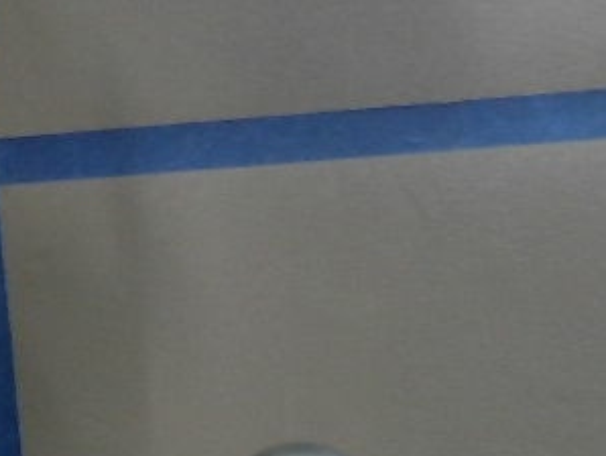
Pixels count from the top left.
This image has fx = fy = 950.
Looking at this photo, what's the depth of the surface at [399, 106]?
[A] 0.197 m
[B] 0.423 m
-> A
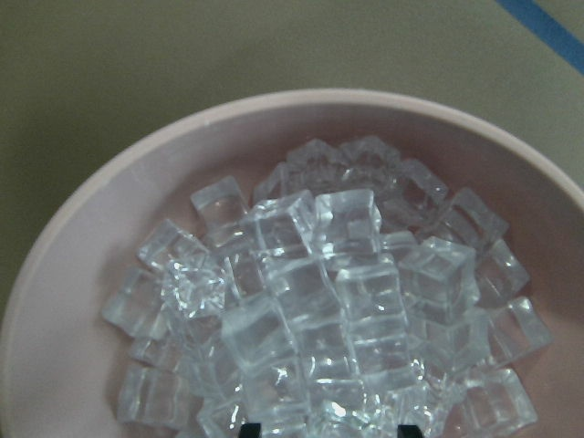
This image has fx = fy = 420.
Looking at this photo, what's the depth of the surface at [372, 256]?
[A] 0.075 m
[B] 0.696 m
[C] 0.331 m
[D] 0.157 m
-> D
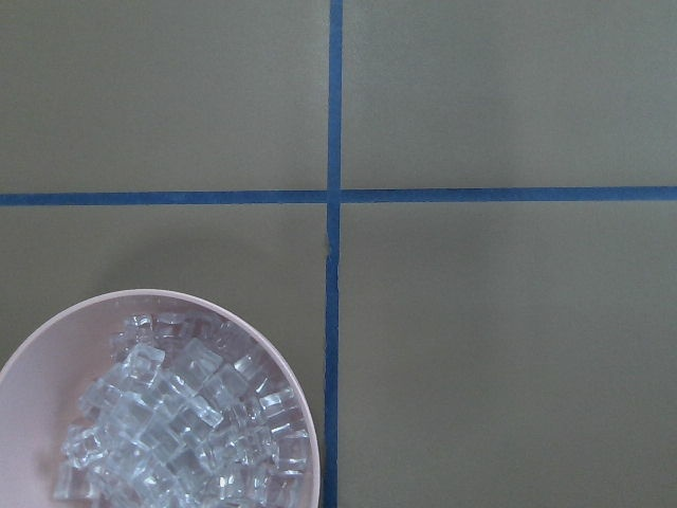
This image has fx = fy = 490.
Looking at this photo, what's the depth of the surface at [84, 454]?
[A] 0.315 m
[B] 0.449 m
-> A
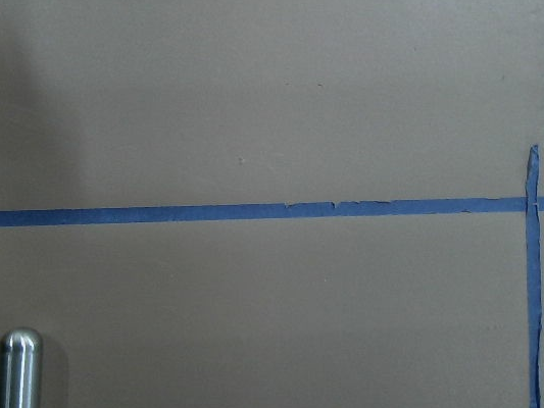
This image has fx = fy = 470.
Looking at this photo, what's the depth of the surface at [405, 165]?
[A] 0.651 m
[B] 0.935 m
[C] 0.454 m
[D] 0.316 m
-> D
